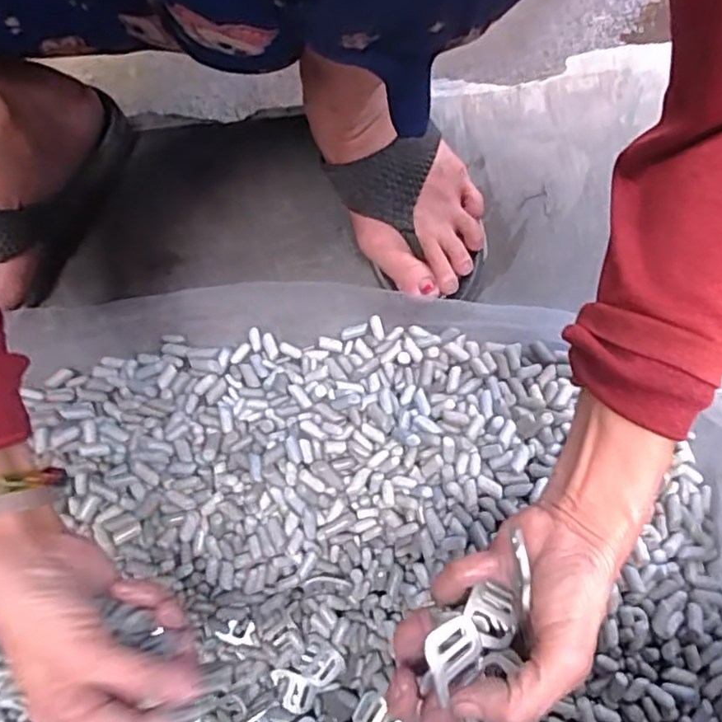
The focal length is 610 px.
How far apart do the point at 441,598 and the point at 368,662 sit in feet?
0.578

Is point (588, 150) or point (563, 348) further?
point (588, 150)

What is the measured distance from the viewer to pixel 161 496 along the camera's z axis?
441 mm

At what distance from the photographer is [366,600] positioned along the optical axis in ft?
1.358

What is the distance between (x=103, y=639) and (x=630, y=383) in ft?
0.885

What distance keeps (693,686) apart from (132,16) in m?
0.560

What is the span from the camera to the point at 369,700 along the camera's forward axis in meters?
0.398

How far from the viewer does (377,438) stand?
430 millimetres

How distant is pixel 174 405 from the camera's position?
481mm

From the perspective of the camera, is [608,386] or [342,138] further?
[342,138]

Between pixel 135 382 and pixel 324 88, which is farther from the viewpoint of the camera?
pixel 135 382

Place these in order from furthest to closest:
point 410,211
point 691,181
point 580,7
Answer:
point 580,7, point 410,211, point 691,181

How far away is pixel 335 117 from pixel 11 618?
343 mm

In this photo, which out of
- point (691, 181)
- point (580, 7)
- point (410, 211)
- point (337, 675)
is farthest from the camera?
point (580, 7)

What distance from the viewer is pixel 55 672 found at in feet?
0.948

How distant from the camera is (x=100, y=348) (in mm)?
505

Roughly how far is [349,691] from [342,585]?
2.96 inches

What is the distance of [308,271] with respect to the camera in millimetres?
507

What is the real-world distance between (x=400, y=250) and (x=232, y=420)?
0.175 meters

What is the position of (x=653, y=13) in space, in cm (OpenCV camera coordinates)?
(32.7, -38.2, 69.1)

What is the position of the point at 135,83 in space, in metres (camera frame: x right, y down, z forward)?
(-0.238, -0.296, 0.763)

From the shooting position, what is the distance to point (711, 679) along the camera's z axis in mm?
361

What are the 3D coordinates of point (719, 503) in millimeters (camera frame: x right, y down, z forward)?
(250, 100, 389)
